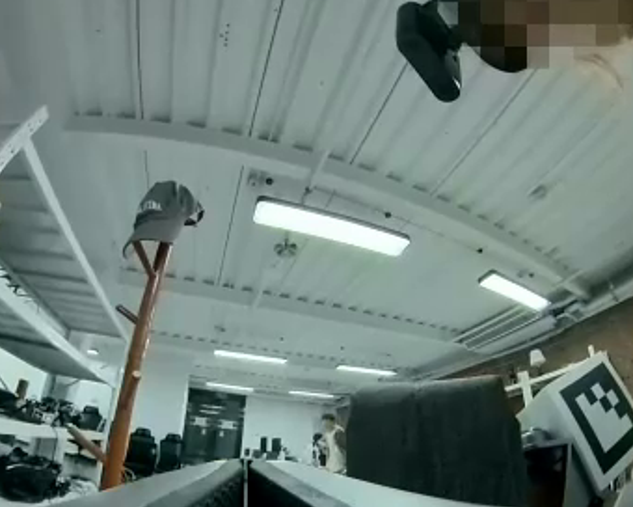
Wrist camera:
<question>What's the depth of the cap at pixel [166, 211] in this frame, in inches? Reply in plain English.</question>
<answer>The z-distance from the camera to the cap at pixel [166, 211] is 22.8 inches.</answer>
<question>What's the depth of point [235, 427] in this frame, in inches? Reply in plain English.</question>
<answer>The z-distance from the camera to point [235, 427] is 173.9 inches.</answer>
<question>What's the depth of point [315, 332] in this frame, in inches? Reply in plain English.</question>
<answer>The z-distance from the camera to point [315, 332] is 165.2 inches.</answer>
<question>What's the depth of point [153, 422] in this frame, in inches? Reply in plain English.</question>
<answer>The z-distance from the camera to point [153, 422] is 159.7 inches.</answer>
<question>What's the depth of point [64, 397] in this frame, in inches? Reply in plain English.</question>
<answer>The z-distance from the camera to point [64, 397] is 59.1 inches.</answer>
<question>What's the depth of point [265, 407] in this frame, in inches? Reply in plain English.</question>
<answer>The z-distance from the camera to point [265, 407] is 181.5 inches.</answer>
